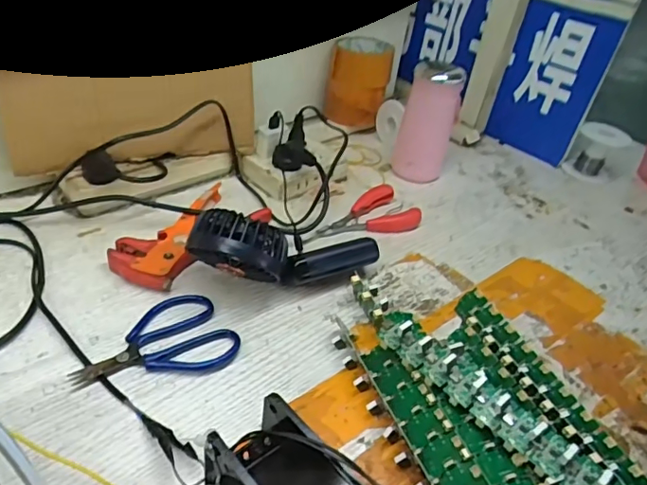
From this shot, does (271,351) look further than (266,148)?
No

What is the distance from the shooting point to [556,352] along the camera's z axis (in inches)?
19.00

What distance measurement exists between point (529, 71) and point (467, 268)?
0.338 m

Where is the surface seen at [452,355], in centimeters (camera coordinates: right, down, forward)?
(9.2, 8.1, 38.7)

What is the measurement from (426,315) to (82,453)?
0.302 metres

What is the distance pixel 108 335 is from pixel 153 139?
9.40 inches

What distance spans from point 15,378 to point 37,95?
278mm

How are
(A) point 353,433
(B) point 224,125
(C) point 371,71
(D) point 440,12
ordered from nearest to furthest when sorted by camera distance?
1. (A) point 353,433
2. (B) point 224,125
3. (C) point 371,71
4. (D) point 440,12

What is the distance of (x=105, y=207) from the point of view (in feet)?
1.812

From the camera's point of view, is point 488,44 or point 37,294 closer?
point 37,294

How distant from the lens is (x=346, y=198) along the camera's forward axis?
619 millimetres

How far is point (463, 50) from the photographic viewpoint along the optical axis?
789 mm

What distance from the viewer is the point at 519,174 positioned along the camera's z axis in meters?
0.724

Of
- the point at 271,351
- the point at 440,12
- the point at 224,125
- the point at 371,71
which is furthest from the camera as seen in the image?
the point at 440,12

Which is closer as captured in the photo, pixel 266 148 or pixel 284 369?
pixel 284 369

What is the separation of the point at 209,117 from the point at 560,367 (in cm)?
42.2

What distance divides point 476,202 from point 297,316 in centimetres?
30.5

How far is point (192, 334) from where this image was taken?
0.438m

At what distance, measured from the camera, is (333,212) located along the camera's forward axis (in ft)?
1.951

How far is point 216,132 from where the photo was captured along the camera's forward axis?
59.5 centimetres

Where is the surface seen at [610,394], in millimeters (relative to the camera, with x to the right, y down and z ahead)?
(231, 123, 445)

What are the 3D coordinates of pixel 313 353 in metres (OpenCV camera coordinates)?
(-0.009, 0.093, 0.443)

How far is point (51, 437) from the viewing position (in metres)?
0.352
